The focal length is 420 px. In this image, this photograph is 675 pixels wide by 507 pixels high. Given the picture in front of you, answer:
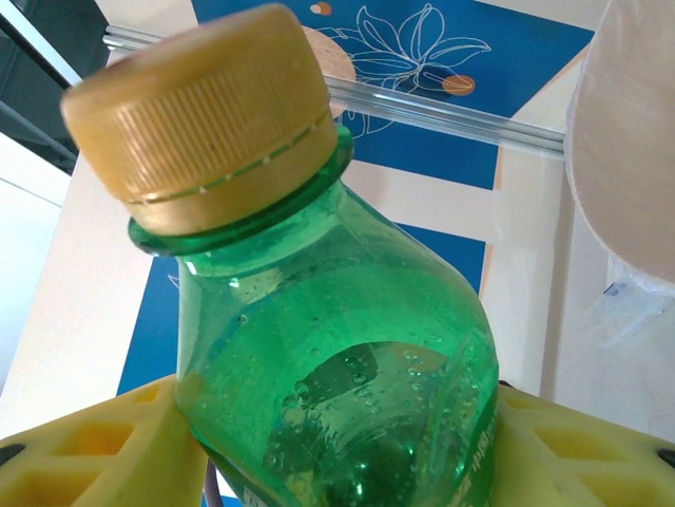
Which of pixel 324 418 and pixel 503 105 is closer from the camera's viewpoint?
pixel 324 418

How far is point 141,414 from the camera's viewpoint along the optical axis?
0.07m

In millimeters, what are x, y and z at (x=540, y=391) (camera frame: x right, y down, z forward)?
(388, 260, 778)

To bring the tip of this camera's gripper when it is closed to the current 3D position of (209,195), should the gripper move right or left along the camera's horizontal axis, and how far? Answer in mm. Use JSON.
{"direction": "left", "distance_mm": 20}

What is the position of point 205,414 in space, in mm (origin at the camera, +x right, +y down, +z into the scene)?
(-22, 27, 70)

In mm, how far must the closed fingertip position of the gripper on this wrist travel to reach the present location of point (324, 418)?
30

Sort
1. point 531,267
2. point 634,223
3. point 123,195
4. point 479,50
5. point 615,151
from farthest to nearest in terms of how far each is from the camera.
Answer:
point 531,267 > point 479,50 > point 615,151 > point 634,223 > point 123,195

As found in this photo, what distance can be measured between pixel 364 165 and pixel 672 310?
53.3 cm

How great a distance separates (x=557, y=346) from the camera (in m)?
0.75

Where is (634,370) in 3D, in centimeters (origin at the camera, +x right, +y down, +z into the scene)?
(40.4, 15.8, 55.5)

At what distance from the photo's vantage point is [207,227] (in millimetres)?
65

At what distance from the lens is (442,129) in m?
0.84

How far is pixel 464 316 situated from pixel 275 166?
0.04 m

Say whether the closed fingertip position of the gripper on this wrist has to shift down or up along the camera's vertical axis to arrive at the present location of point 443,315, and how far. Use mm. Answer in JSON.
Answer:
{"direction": "up", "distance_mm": 23}

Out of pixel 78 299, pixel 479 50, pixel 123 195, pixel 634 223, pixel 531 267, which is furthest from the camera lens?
pixel 531 267

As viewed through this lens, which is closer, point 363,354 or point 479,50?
point 363,354

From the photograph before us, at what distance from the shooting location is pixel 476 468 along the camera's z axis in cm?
7.0

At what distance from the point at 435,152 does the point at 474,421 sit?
0.82 m

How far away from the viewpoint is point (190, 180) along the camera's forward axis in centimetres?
6.0

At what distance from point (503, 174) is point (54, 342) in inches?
35.87

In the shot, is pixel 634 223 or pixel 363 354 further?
pixel 634 223

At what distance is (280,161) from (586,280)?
29.82 inches

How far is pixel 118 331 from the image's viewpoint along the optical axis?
74.2cm

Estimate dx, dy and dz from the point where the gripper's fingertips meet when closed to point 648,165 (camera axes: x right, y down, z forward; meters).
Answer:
(0.211, -0.093, 0.185)

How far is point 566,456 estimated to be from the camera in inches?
2.83

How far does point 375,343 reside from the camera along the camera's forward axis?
0.219 feet
